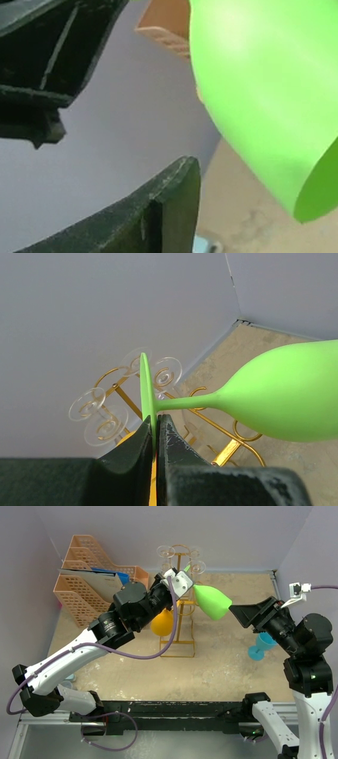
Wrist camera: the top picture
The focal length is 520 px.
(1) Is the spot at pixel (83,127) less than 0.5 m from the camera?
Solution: No
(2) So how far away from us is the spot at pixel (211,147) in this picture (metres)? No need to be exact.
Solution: 1.02 m
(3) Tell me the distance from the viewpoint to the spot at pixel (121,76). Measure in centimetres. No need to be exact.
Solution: 94 cm
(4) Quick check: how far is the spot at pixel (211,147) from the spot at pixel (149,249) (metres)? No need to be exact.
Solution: 0.92 m
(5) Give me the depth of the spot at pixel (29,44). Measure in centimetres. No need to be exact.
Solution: 28 cm
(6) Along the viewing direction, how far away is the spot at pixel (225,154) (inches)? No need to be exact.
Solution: 38 in
